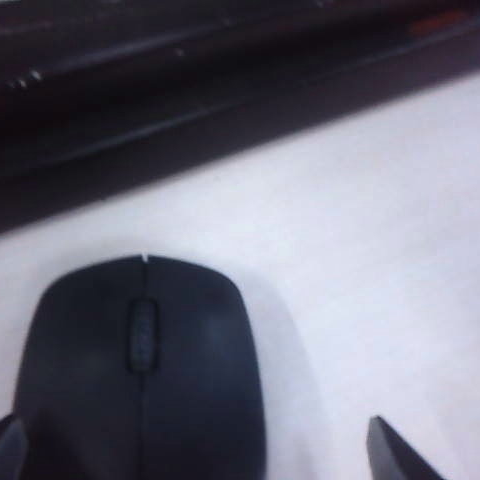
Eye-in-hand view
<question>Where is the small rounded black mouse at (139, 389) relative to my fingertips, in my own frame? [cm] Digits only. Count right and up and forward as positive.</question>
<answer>-1.2, 0.4, 0.5</answer>
